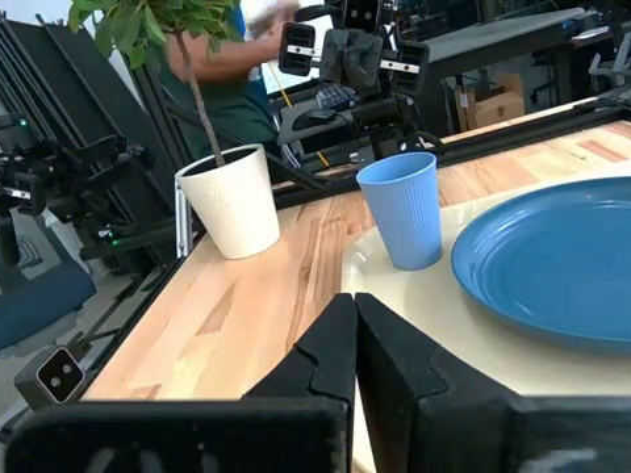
depth of point column 17, row 20 = 2631 mm
point column 422, row 226 z distance from camera = 435 mm
point column 34, row 213 depth (from camera) = 789 mm
point column 590, row 137 or point column 51, row 178 farther away = Point column 51, row 178
measured distance point column 592, row 32 to point column 51, row 178 = 2397 mm
distance from camera to point column 12, row 256 = 821 mm
range point column 12, row 256 to point column 34, row 213 = 110 mm
